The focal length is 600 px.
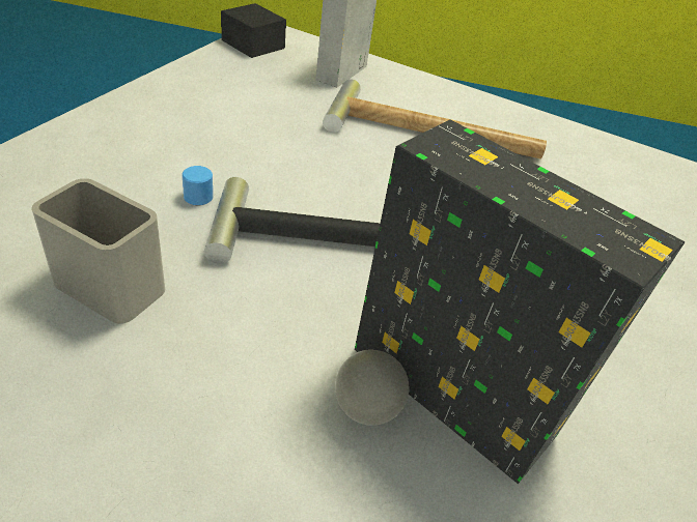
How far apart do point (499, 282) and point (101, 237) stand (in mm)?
370

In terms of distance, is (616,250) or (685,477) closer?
(616,250)

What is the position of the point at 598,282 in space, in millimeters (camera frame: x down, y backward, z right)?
(11, -325, 134)

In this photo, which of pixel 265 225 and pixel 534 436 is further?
pixel 265 225

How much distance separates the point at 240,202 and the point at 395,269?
24.3 cm

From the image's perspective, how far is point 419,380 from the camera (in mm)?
474

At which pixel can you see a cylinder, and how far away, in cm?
[197,185], 62.3 cm

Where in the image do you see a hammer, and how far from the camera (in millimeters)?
(416, 120), 798 millimeters

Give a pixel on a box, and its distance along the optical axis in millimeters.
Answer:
[253, 30], 896 millimeters

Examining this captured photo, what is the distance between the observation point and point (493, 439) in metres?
0.443

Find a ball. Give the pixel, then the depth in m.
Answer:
(371, 387), 0.432 m

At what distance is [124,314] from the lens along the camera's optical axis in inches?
19.84

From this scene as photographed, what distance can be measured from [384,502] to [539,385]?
137mm

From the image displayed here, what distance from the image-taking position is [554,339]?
1.190 ft

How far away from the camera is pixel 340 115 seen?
0.776m

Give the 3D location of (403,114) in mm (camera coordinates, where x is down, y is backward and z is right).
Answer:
(-196, -799, 74)

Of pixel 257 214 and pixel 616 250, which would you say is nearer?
pixel 616 250

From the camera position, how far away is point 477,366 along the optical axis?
42.0 centimetres

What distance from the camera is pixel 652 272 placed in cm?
31.8

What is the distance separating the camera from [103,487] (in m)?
0.404

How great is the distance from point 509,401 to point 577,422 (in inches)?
4.62
